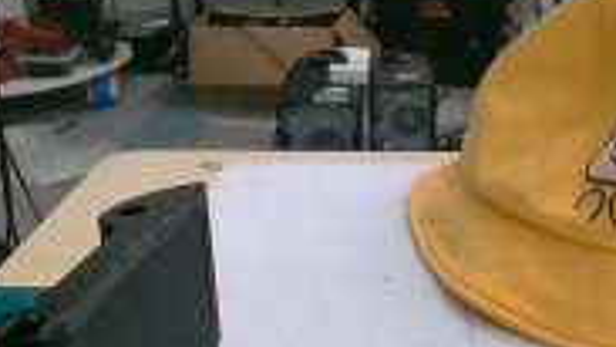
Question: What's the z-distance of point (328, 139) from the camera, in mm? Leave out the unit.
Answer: 1510

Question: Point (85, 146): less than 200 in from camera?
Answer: Yes.

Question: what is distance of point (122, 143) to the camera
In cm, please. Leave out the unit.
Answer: 231.5

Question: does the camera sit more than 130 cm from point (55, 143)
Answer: Yes.

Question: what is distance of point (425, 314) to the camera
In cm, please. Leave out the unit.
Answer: 29.1

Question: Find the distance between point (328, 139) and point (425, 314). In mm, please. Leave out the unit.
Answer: 1226

